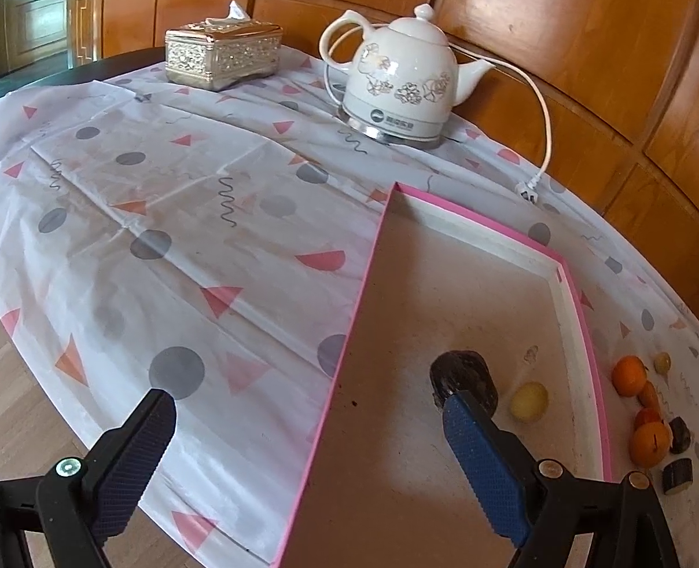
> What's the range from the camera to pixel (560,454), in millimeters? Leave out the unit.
194
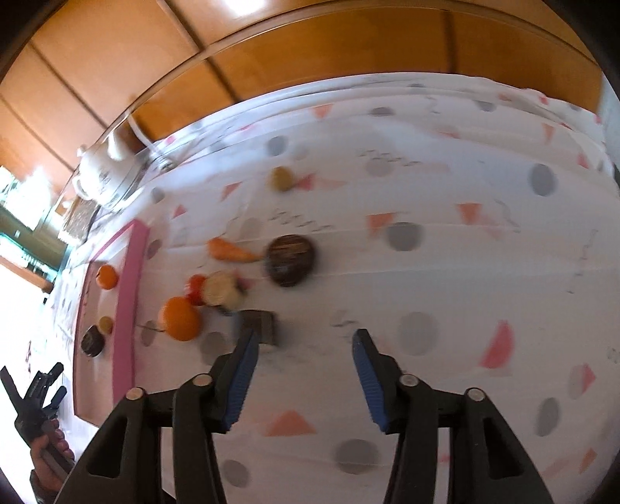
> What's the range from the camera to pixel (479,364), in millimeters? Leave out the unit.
123
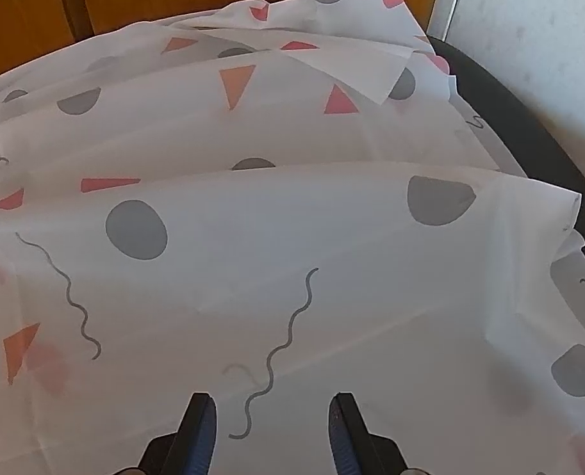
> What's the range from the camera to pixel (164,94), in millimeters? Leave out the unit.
240
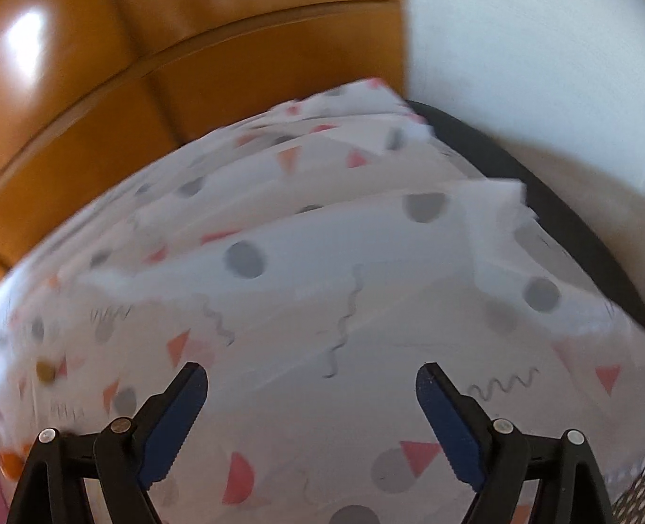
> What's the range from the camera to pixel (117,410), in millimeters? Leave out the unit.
179
